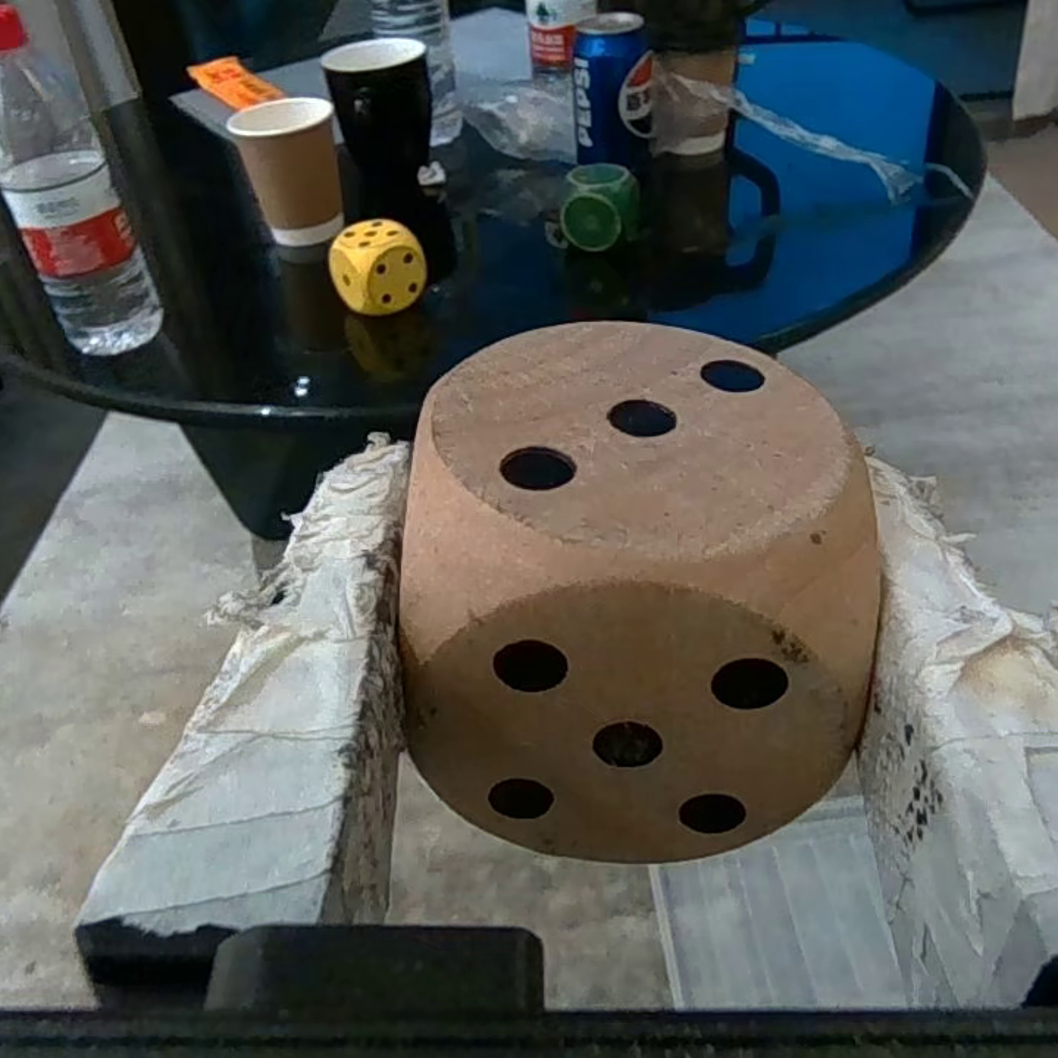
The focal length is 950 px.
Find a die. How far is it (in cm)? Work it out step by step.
Location: (381, 276)
Edge pixels: (366, 220), (390, 313)
Apparent size = √((390 - 366)² + (313 - 220)²) = 96 px
Physical size ≈ 6.5 cm
Distance from the camera = focal length · physical size / apparent size = 950 · 6.5 / 96 = 64.3 cm
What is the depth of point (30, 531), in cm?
121.3
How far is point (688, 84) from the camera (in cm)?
77.1
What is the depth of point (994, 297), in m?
1.438
